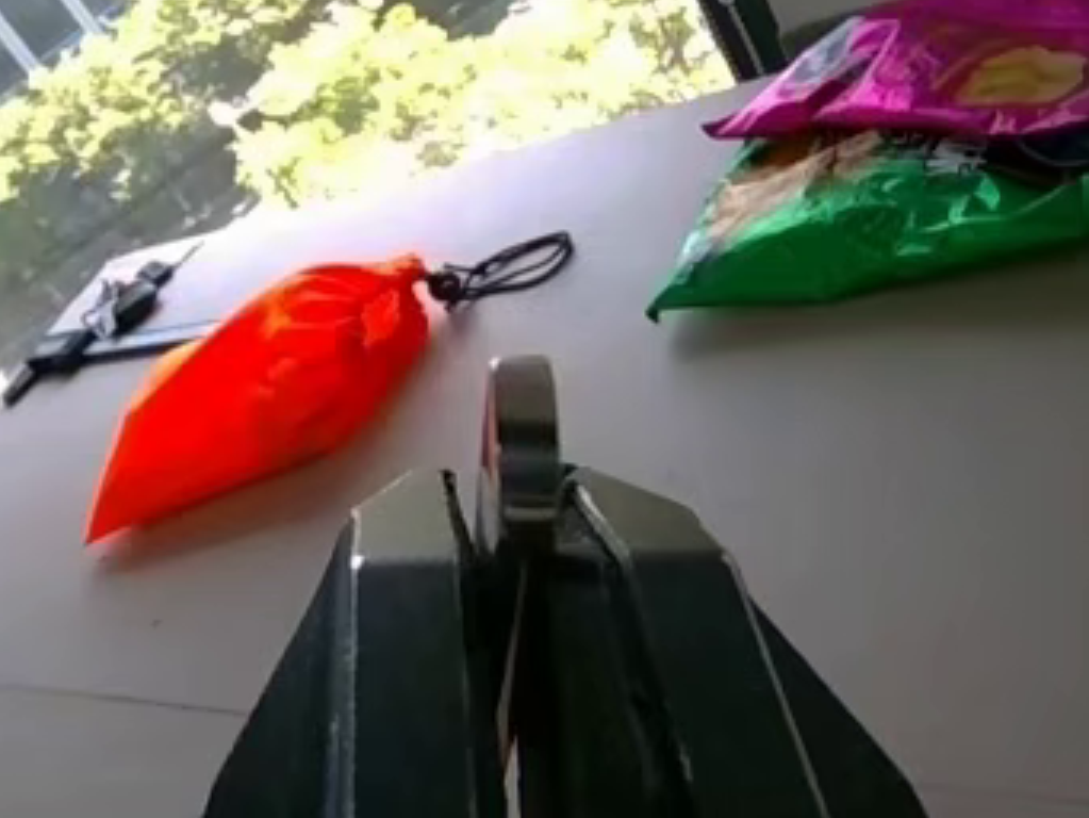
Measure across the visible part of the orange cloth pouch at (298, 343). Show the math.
Actual span ≈ 8.1 cm
Edges: (264, 291), (356, 433)
Span in the image = sqrt((356 - 264)^2 + (433 - 291)^2) = 169 px
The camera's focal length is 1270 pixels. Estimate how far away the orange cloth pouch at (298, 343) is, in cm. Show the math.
Depth = focal length * actual span / span in the image = 1270 * 8.1 / 169 = 60.9 cm
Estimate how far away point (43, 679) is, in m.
0.607
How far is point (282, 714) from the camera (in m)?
0.070
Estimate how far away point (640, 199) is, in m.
0.626
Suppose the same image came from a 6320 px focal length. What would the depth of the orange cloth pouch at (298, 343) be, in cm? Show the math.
Depth = focal length * actual span / span in the image = 6320 * 8.1 / 169 = 302.9 cm
